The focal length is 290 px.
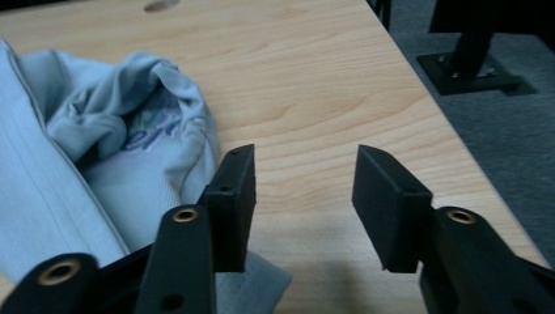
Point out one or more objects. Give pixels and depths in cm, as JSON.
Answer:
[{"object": "cloth", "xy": [98, 151], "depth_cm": 18.0}]

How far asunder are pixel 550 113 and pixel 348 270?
4.342 ft

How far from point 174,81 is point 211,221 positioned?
0.427 feet

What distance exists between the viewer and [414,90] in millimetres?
191

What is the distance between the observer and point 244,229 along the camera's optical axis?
0.252 feet

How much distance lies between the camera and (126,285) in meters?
0.06

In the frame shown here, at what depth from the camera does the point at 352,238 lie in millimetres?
129

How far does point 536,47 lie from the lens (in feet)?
4.22

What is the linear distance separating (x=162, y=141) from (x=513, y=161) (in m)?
1.11

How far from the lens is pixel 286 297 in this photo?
0.381 ft

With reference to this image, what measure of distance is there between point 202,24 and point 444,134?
0.895 feet

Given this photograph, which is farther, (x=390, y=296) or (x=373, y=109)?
(x=373, y=109)

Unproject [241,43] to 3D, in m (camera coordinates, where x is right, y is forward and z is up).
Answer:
(-0.034, 0.271, 0.108)

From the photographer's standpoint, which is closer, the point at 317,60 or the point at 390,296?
the point at 390,296

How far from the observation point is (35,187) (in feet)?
0.47

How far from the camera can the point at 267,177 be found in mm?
159

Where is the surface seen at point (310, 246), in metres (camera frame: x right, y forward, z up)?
(0.015, 0.129, -0.041)

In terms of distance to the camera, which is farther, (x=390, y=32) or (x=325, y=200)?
(x=390, y=32)
